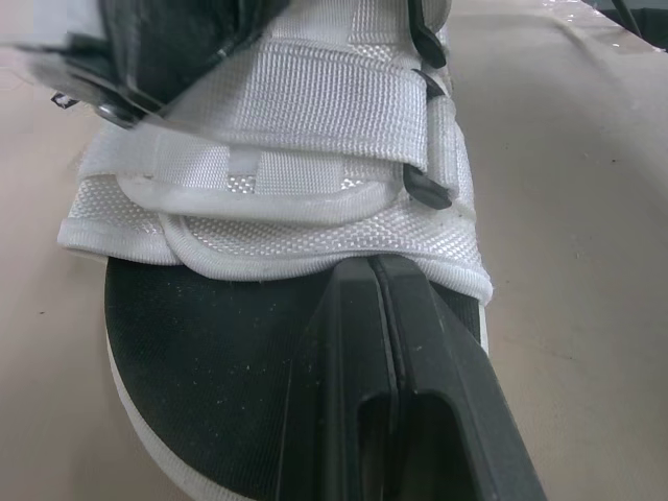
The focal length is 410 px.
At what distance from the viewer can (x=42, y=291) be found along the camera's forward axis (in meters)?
0.110

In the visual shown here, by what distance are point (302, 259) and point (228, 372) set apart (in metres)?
0.029

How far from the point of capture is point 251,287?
0.317 ft

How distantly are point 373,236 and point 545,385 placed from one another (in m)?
0.052

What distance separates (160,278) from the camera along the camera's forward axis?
0.332 feet

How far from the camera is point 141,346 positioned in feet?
0.304

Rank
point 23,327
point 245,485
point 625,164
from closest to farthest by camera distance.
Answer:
point 245,485, point 23,327, point 625,164

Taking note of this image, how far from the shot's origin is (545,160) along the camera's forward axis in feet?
0.498

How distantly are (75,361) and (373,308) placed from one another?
7.7 centimetres

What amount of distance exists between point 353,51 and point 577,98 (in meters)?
0.141

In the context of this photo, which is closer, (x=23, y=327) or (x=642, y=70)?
(x=23, y=327)

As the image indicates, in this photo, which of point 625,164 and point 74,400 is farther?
point 625,164

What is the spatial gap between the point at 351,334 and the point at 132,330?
59mm

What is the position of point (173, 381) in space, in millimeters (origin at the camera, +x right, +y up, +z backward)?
(-35, -29, -88)

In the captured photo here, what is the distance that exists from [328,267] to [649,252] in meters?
0.098

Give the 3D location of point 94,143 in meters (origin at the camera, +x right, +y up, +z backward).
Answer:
(-0.065, 0.028, -0.109)

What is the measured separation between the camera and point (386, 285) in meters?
0.076

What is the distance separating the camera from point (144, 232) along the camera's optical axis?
10.2 centimetres

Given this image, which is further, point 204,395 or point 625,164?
point 625,164

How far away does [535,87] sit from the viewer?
192mm

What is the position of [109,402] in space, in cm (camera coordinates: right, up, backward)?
(-5.1, -3.5, -9.0)

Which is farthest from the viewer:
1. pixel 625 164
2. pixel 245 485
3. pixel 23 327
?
pixel 625 164

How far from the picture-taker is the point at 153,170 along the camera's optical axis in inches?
3.83
